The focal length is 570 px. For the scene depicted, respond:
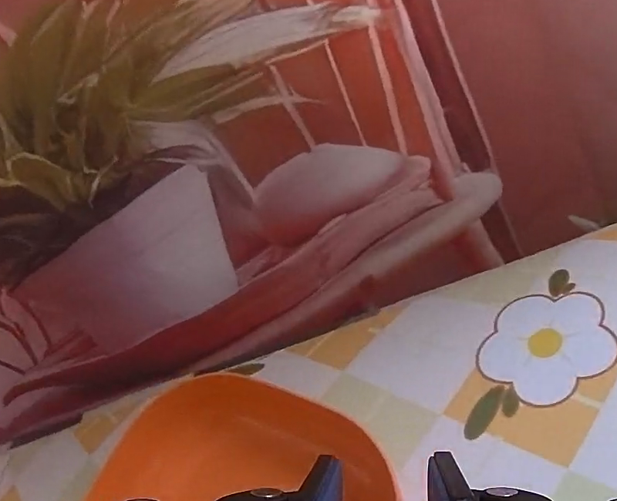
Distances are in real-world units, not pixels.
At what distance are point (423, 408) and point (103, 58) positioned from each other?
8.49 inches

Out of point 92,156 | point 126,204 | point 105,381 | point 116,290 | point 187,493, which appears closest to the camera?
point 187,493

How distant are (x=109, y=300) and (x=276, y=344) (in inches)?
4.45

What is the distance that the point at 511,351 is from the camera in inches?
8.67

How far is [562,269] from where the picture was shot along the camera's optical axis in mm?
240

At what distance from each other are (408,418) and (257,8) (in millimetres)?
198

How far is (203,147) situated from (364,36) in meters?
0.101

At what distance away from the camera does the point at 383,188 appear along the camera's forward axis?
1.122ft

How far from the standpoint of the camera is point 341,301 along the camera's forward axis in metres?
0.372

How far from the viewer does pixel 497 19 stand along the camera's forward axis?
28.2cm

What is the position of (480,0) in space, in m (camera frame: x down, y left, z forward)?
(-0.134, -0.085, 0.273)

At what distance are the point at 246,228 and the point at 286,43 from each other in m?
0.115

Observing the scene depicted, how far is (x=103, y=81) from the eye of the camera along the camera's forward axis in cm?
26.2

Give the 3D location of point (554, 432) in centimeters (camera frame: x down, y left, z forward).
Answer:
(6.5, -8.8, 18.7)

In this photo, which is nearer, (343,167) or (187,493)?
(187,493)

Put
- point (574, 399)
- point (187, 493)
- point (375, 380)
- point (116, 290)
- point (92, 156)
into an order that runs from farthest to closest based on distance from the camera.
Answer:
point (116, 290)
point (92, 156)
point (375, 380)
point (187, 493)
point (574, 399)

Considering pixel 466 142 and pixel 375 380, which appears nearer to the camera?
pixel 375 380

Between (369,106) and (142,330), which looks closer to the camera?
(369,106)

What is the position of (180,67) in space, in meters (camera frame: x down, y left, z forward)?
(-0.090, 0.063, 0.268)

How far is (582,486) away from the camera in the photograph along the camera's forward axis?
0.552 feet

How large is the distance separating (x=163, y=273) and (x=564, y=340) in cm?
23.4

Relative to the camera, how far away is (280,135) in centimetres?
31.0

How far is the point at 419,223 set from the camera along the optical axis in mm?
356
